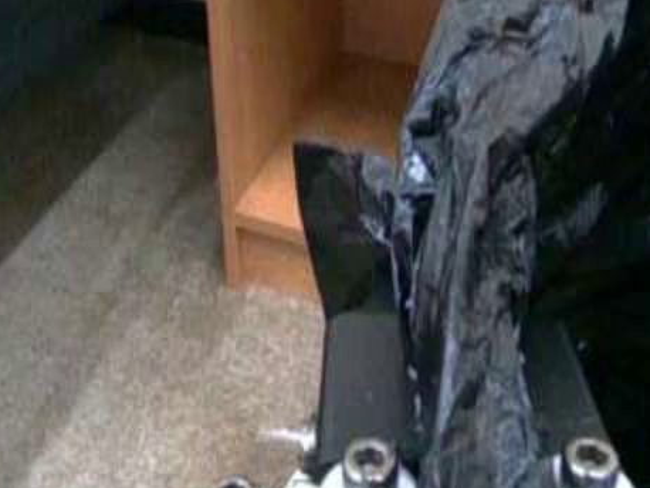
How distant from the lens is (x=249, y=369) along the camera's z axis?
61.5cm

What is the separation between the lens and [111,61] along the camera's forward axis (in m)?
0.98

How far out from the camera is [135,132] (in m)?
0.87

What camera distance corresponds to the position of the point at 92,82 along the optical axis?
3.097 ft

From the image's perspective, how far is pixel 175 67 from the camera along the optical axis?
0.98m

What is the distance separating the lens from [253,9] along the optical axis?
59.9 centimetres

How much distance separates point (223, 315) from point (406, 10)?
14.00 inches

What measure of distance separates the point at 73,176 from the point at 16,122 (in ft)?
0.43

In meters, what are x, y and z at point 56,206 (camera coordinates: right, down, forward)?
(-0.287, -0.029, 0.766)

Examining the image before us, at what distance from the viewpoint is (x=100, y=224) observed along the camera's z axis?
74.5 centimetres

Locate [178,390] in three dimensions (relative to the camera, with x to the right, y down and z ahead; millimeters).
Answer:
(-125, 96, 601)

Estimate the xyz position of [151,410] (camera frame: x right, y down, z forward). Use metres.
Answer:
(-0.145, 0.106, 0.587)

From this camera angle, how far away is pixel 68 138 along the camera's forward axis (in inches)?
33.65

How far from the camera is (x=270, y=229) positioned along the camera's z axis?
25.15 inches
